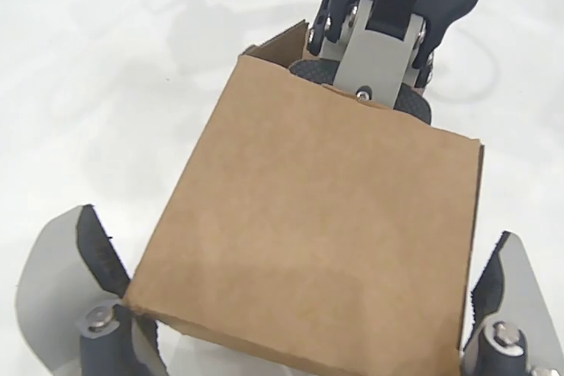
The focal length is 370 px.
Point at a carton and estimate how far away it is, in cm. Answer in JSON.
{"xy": [317, 236], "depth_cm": 9.4}
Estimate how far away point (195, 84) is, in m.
0.200
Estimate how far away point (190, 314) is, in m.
0.081
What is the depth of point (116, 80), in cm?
19.3
